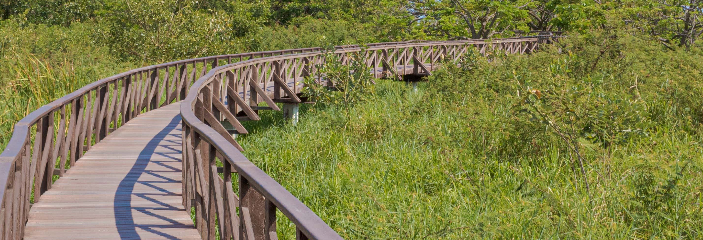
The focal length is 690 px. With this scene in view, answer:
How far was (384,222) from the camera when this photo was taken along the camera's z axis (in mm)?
5659

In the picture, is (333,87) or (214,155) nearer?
(214,155)

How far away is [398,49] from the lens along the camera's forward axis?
18558mm

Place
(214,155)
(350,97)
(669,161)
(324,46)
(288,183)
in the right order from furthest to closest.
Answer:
(324,46), (350,97), (288,183), (669,161), (214,155)

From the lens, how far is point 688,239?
5222 millimetres

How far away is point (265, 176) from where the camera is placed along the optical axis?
114 inches

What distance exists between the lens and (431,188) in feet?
24.4

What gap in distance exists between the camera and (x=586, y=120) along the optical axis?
24.6 ft

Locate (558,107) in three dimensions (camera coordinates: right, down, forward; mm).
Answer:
(2258, -129, 7305)

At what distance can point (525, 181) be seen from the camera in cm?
688

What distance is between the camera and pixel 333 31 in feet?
94.4

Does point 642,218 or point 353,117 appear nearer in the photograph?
point 642,218

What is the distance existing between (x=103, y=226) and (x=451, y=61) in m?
11.6

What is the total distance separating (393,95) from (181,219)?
10.8 meters

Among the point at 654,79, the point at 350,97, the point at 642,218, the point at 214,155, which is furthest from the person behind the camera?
the point at 350,97

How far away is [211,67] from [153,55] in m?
3.38

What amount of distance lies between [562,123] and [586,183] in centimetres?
120

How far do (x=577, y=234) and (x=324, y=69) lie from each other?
9051 mm

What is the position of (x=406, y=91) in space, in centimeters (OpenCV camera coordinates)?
(139, -72, 1709)

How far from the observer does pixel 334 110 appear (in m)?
12.9

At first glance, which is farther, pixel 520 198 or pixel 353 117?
pixel 353 117

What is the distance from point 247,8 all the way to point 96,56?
44.9 ft

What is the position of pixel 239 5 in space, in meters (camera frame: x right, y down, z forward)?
(-4.71, -4.88, 29.55)
